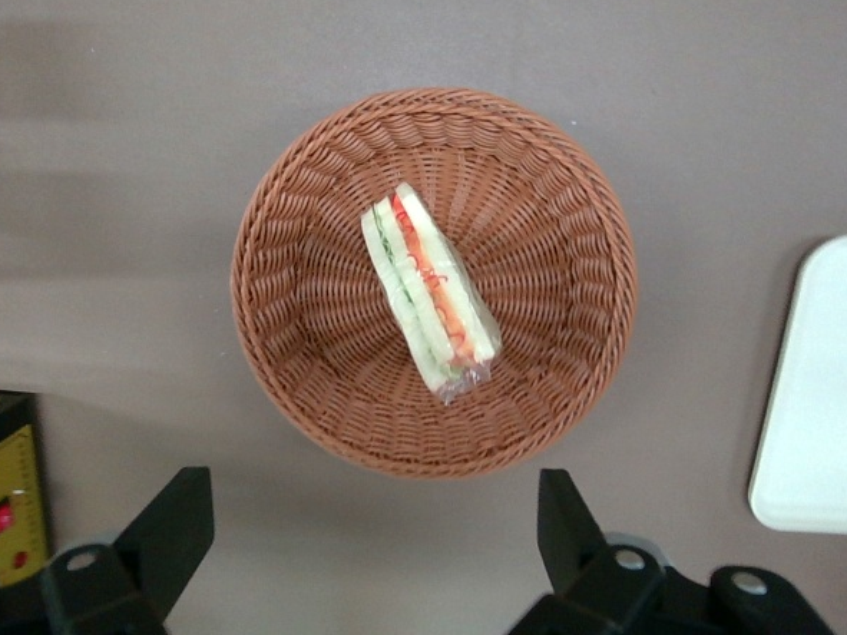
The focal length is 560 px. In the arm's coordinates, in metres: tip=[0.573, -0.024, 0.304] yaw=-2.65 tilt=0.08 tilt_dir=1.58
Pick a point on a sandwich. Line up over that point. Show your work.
Sandwich: pixel (433, 300)
Spot straight below the gripper: (411, 306)
Error right in the image ≈ 0.014 m
Error up in the image ≈ 0.005 m
Image right, in the arm's axes = (cos(yaw), sin(yaw)) = (cos(-2.65), sin(-2.65)) = (-0.882, -0.472)
Image up, in the arm's axes = (-sin(yaw), cos(yaw)) = (0.472, -0.882)
Move = error right · image right + error up · image up = 0.014 · (-0.882, -0.472) + 0.005 · (0.472, -0.882) = (-0.010, -0.011) m
Target = tip + move = (0.573, -0.024) + (-0.010, -0.011) = (0.563, -0.035) m
Distance to move = √((-0.010)² + (-0.011)²) = 0.015 m
Lined up before the move (within 0.02 m)? 0.015 < 0.02, so yes
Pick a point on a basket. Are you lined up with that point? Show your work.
Basket: pixel (304, 379)
Spot straight below the gripper: (411, 306)
Error right in the image ≈ -0.090 m
Error up in the image ≈ -0.078 m
Image right, in the arm's axes = (cos(yaw), sin(yaw)) = (cos(-2.65), sin(-2.65)) = (-0.882, -0.472)
Image up, in the arm's axes = (-sin(yaw), cos(yaw)) = (0.472, -0.882)
Move = error right · image right + error up · image up = -0.090 · (-0.882, -0.472) + (-0.078) · (0.472, -0.882) = (0.043, 0.111) m
Target = tip + move = (0.573, -0.024) + (0.043, 0.111) = (0.616, 0.087) m
Distance to move = √(0.043² + 0.111²) = 0.119 m
Lined up (within 0.02 m)? 0.119 ≥ 0.02, so no
